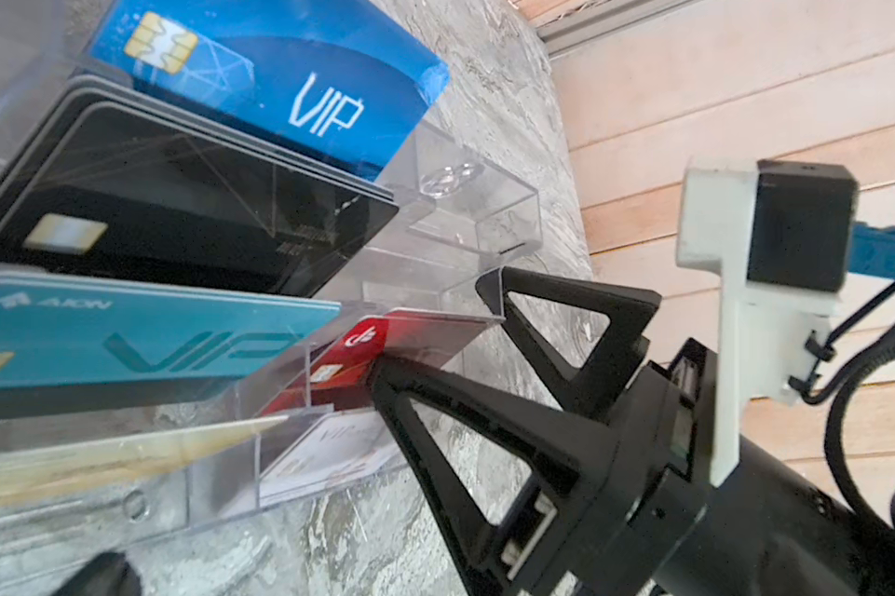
**What's the camera's distance to the red credit card? I need it in m. Format: JSON**
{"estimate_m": 0.198}

**What's the sideways correction so the jaws line up with the red credit card? I need it in m. Format: JSON Positive means right.**
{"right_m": -0.033}

